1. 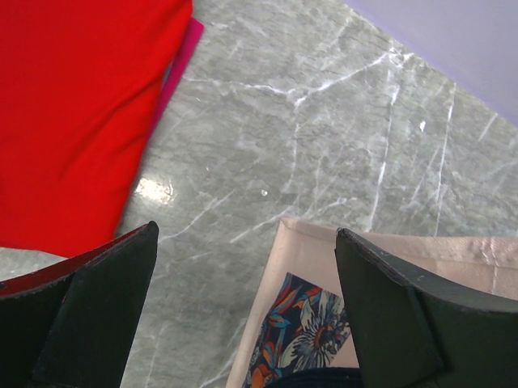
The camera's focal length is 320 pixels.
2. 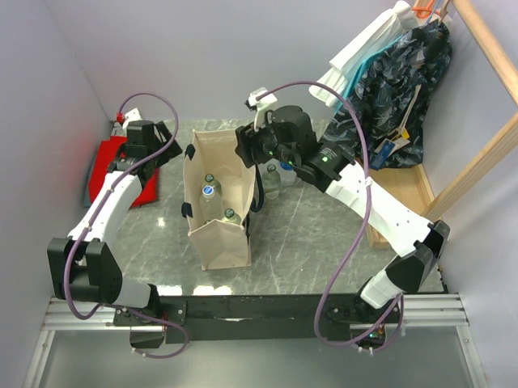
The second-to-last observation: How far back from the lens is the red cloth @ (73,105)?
Approximately 25.4 centimeters.
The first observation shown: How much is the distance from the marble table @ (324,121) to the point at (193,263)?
Approximately 22.7 centimeters.
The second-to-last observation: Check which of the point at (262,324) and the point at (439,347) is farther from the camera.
The point at (262,324).
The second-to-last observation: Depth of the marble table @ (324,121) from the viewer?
Approximately 38.9 centimeters.
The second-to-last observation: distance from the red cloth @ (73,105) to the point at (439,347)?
Approximately 28.6 centimeters.
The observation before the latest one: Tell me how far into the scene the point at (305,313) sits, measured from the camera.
Approximately 26.6 centimeters.
